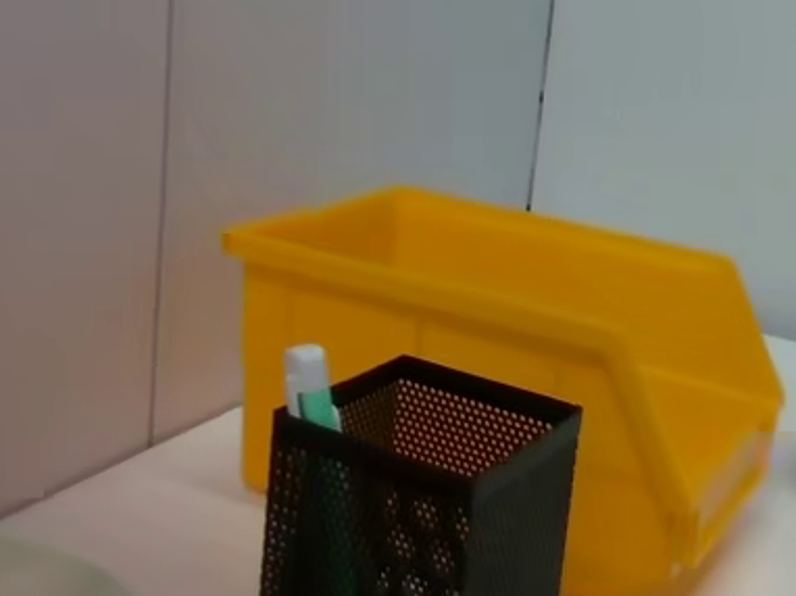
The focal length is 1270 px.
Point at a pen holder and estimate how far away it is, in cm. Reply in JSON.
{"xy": [417, 519], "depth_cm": 36.2}
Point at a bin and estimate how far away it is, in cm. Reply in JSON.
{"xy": [690, 390], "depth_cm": 59.1}
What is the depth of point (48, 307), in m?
0.522
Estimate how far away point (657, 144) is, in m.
0.925
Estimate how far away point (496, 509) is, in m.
0.367
